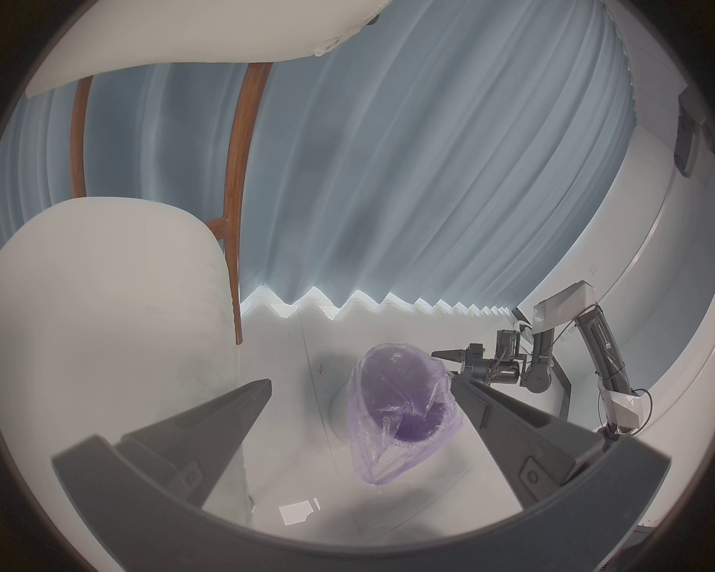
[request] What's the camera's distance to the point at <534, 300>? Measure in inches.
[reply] Roughly 61.8 inches.
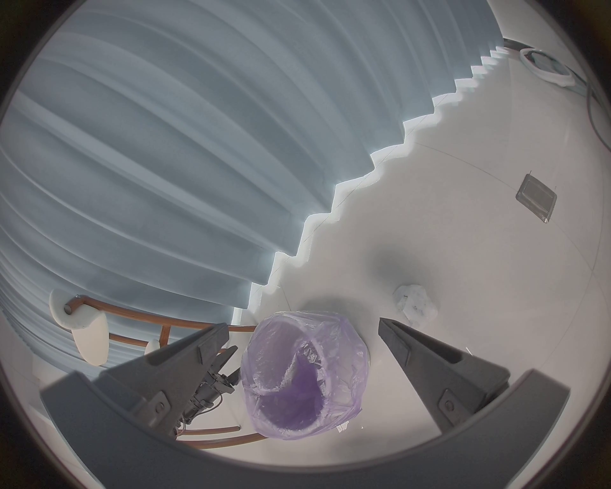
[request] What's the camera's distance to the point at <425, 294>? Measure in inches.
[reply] Roughly 12.6 inches.
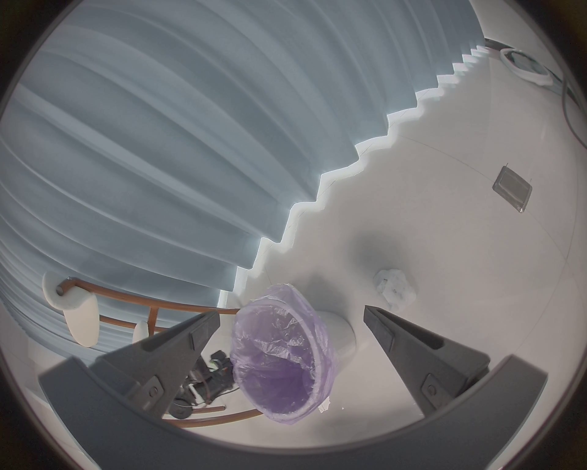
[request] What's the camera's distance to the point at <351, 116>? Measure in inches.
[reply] Roughly 18.3 inches.
